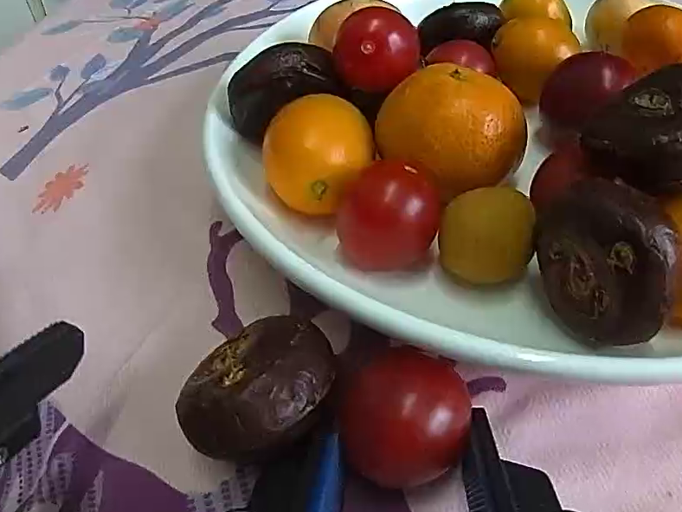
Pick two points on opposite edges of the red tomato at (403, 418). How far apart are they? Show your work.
Real size ~ 2.8 cm
Edges: (342, 401), (465, 437)
Size in pixels = sqrt((465 - 342)**2 + (437 - 401)**2) = 128 px
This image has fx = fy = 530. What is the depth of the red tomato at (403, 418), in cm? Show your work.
Depth = focal length * real size / size in pixels = 530 * 2.8 / 128 = 11.6 cm
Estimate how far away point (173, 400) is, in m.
0.140
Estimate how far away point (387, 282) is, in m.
0.150
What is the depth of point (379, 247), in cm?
14.1
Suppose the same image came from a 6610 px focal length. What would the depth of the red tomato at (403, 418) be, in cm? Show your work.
Depth = focal length * real size / size in pixels = 6610 * 2.8 / 128 = 144.6 cm
